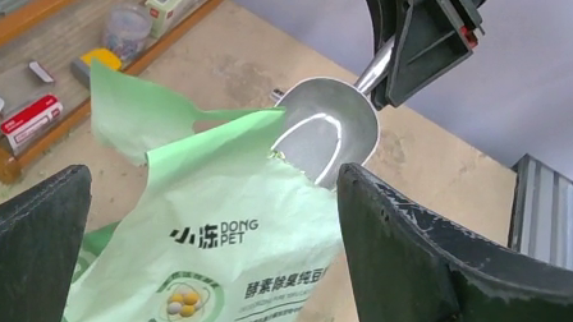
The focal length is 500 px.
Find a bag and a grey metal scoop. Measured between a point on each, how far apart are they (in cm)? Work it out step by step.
Bag: at (189, 291), depth: about 29.9 cm
Grey metal scoop: at (331, 122), depth: about 41.4 cm
Offset across the image: about 14.3 cm
Depth offset = 41.4 - 29.9 = 11.5 cm
Distance = sqrt(offset across the image^2 + depth offset^2) = sqrt(14.3^2 + 11.5^2) = 18.4 cm
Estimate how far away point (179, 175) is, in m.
0.248
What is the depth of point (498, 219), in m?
0.673
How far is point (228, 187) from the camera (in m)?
0.295
